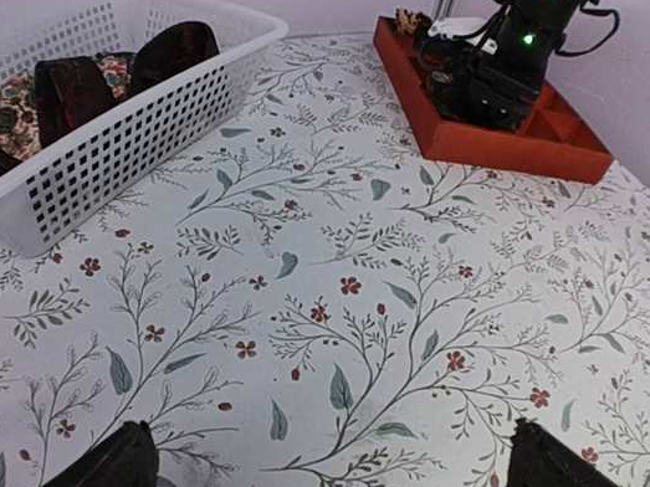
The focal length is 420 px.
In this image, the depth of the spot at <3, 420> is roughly 19.6 cm.
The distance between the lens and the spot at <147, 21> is 44.7 cm.
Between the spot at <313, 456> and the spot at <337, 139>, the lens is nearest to the spot at <313, 456>.
